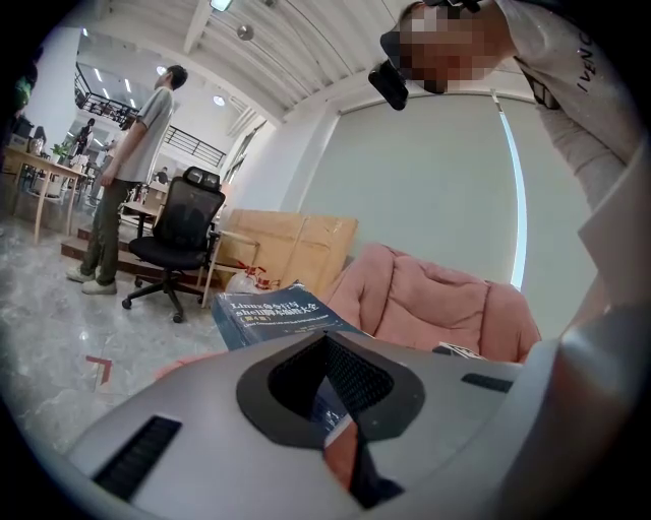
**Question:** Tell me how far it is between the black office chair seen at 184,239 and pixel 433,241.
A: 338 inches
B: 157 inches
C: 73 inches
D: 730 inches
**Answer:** C

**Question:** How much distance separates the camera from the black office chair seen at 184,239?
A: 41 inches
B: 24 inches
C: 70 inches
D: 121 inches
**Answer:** A

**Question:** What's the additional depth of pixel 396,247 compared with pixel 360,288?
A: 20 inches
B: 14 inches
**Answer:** A

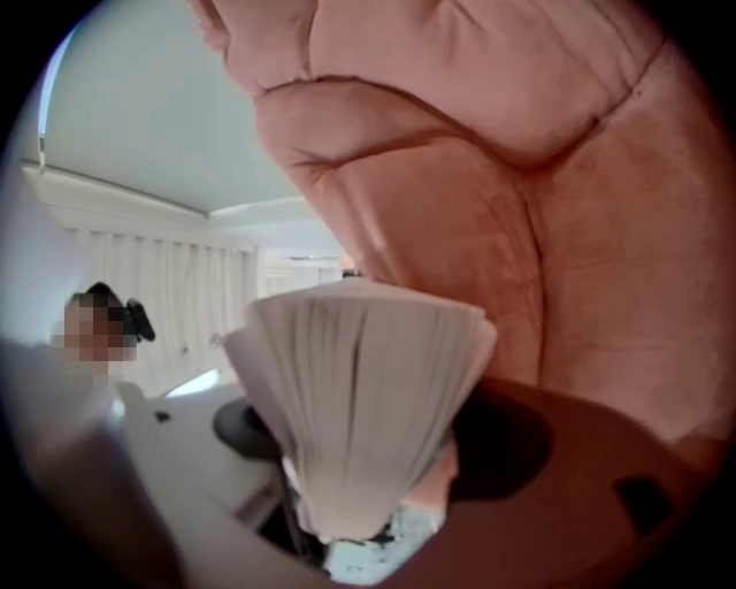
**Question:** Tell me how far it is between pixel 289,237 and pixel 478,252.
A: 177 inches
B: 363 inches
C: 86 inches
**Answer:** C

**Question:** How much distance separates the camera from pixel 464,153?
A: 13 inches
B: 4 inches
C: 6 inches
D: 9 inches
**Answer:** B

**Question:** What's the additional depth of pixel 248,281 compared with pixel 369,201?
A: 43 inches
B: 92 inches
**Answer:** B

